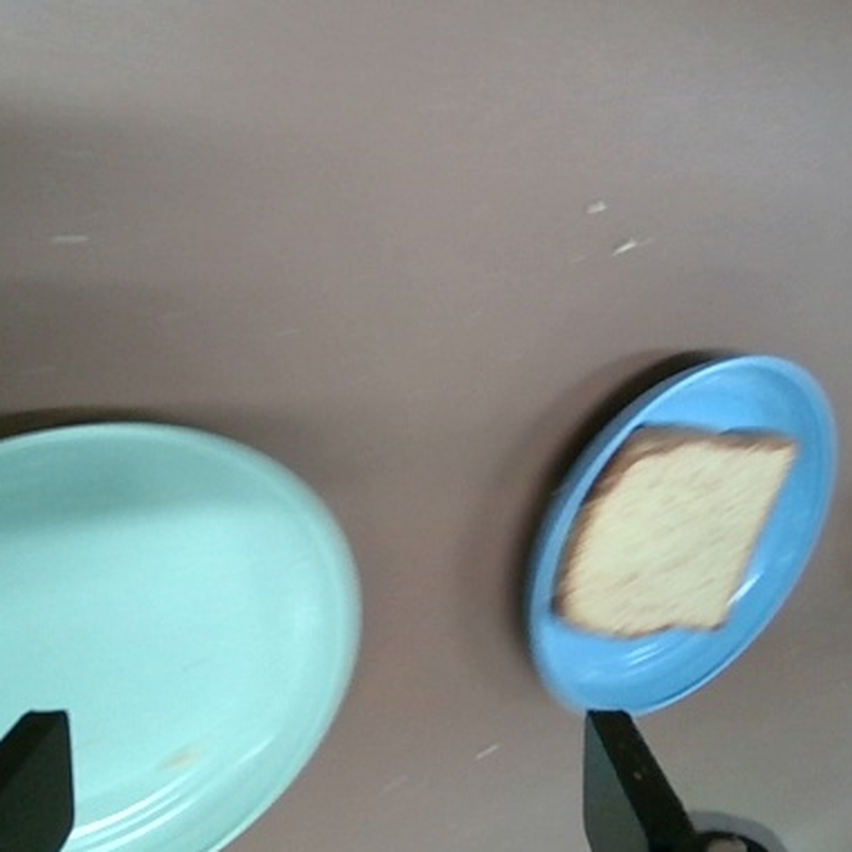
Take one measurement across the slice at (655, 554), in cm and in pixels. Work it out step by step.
True span ≈ 10.9 cm
Endpoints: (619, 636), (710, 433)
Span in the image = √((710 − 619)² + (636 − 433)²) = 222 px
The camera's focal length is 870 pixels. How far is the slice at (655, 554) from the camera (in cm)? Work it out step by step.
Distance = focal length × true span ÷ span in the image = 870 × 10.9 ÷ 222 = 42.7 cm
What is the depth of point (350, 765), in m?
0.394
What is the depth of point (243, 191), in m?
0.275
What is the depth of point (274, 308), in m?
0.295
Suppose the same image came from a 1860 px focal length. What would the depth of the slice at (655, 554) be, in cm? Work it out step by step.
Distance = focal length × true span ÷ span in the image = 1860 × 10.9 ÷ 222 = 91.3 cm
